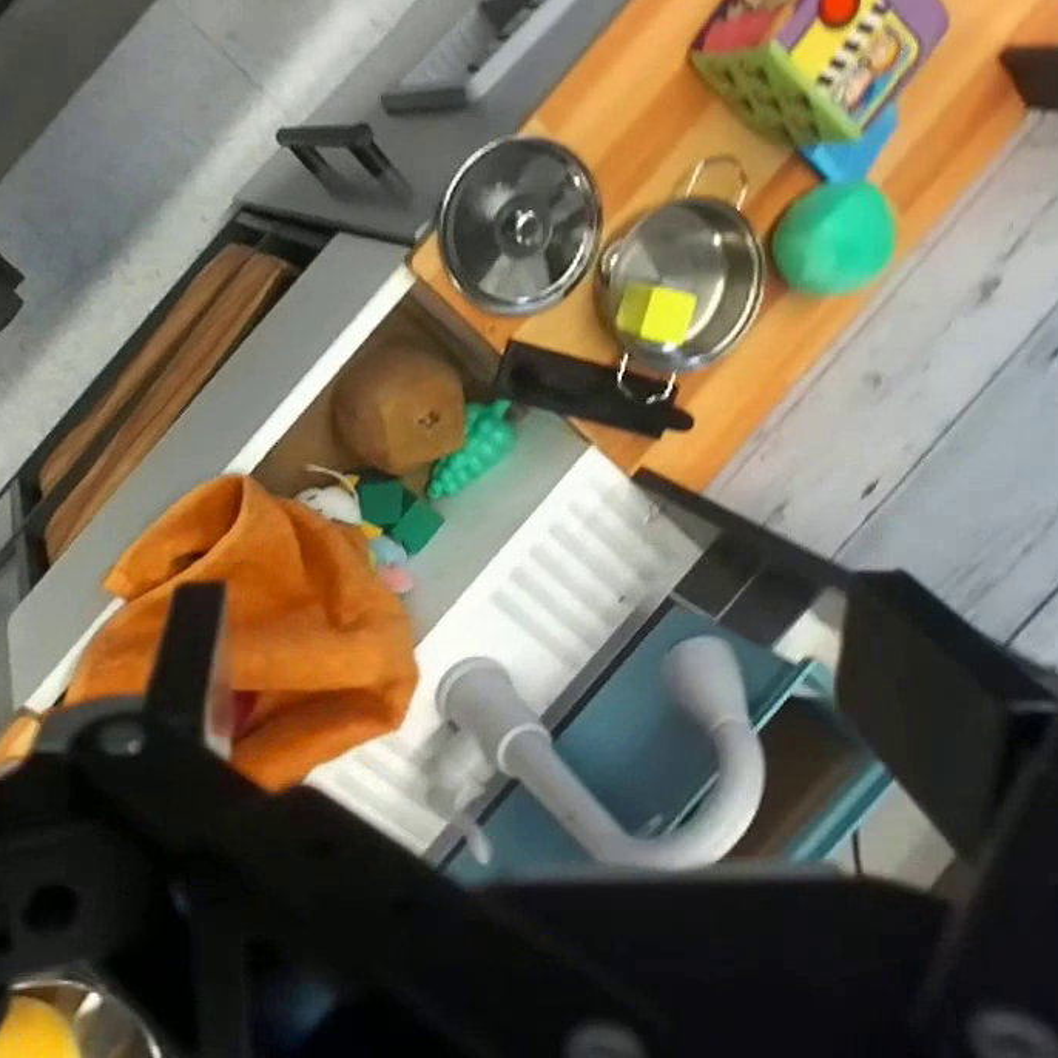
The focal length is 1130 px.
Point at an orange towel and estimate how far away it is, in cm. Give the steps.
Pixel: (320, 659)
Edge pixels: (112, 571), (409, 698)
Size in the image = sqrt((409 - 112)^2 + (698 - 571)^2) = 323 px
Actual size ≈ 17.9 cm
Depth = focal length * actual size / size in the image = 1130 * 17.9 / 323 = 62.6 cm
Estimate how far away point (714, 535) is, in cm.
65.3
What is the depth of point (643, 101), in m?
0.59
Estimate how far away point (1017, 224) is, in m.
0.62
